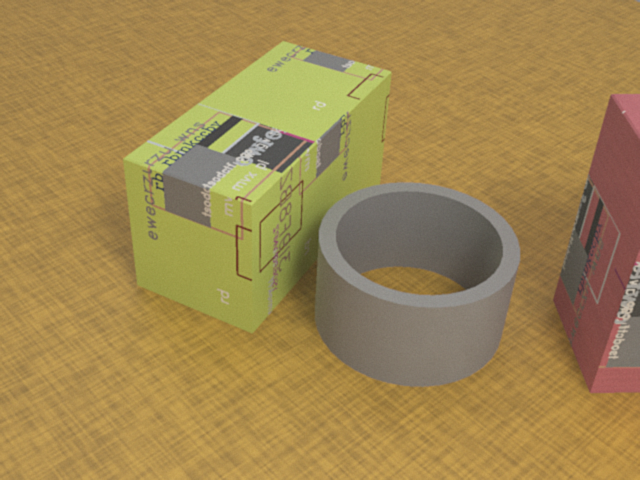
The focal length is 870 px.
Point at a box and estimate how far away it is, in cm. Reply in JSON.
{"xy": [254, 181], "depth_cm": 37.7}
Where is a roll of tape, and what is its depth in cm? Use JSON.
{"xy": [408, 322], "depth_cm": 36.7}
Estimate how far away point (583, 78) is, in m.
0.632
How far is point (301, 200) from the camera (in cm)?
41.1
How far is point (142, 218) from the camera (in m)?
0.404
